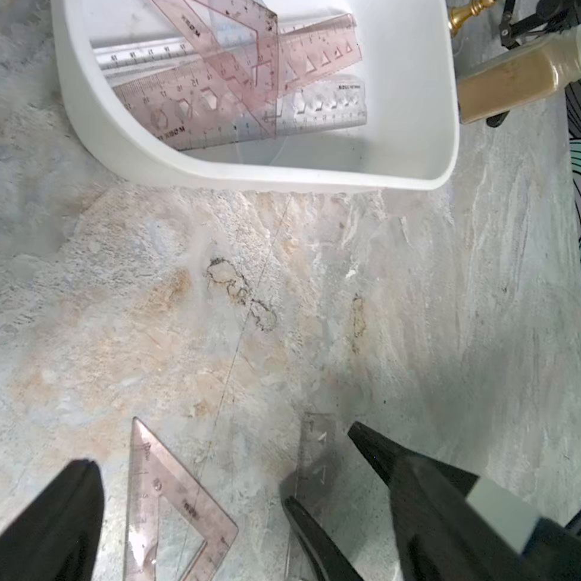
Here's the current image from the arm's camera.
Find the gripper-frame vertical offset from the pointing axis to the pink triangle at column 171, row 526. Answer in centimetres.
down by 11.0 cm
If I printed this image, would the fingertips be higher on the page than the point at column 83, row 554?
yes
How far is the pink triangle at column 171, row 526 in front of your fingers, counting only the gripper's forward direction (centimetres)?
5.5 cm
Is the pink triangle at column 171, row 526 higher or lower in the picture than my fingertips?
lower
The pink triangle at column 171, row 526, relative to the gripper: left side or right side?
left
